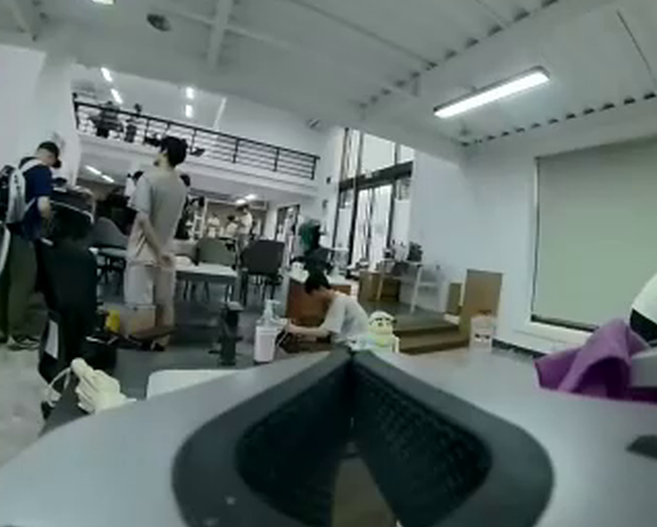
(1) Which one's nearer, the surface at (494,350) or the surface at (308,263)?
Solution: The surface at (308,263).
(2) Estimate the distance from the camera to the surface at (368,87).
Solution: ~2.99 m.
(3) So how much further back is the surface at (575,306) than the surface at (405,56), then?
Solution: ~0.79 m.
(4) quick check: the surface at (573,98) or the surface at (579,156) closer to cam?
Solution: The surface at (573,98).
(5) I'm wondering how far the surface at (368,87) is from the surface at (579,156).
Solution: ~2.66 m.
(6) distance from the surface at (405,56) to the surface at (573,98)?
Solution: ~1.89 m.
